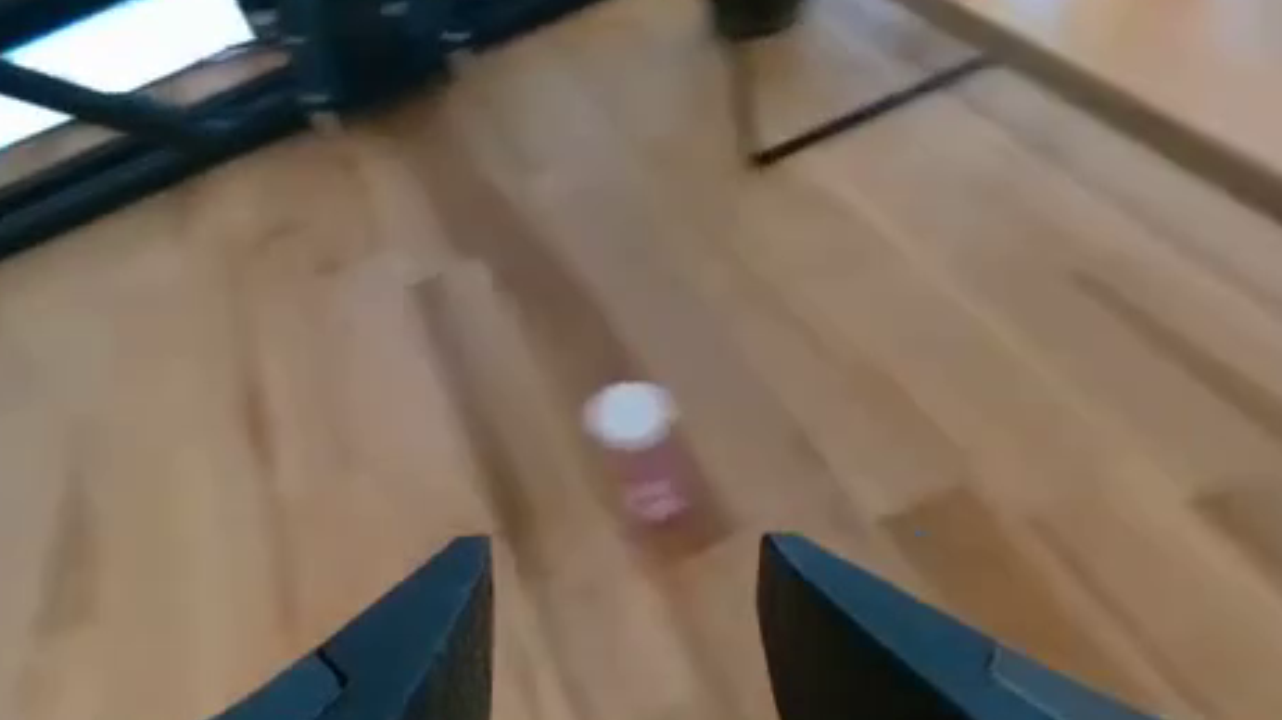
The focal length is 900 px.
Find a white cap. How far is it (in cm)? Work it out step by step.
Position in the image: (632, 404)
Edge pixels: (585, 415), (674, 415)
Apparent size = 674 − 585 = 89 px
Physical size ≈ 3.2 cm
Distance = focal length × physical size / apparent size = 900 × 3.2 / 89 = 32.4 cm
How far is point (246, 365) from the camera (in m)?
0.489
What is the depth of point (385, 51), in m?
0.622
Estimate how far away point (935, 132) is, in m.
0.471
